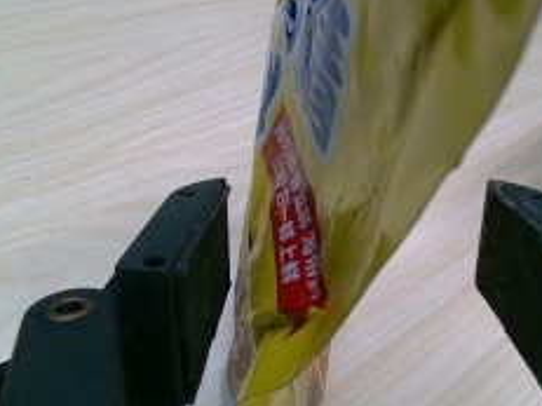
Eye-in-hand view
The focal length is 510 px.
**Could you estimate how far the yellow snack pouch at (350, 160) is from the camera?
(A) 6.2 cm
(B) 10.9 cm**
(A) 6.2 cm

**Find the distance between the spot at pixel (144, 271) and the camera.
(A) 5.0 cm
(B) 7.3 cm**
(B) 7.3 cm

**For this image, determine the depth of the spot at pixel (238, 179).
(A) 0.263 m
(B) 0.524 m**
(A) 0.263 m

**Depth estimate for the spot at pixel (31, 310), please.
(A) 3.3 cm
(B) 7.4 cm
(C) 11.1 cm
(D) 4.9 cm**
(B) 7.4 cm

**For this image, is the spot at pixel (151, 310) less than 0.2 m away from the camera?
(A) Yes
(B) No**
(A) Yes

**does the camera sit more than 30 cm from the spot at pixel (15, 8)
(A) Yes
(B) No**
(A) Yes

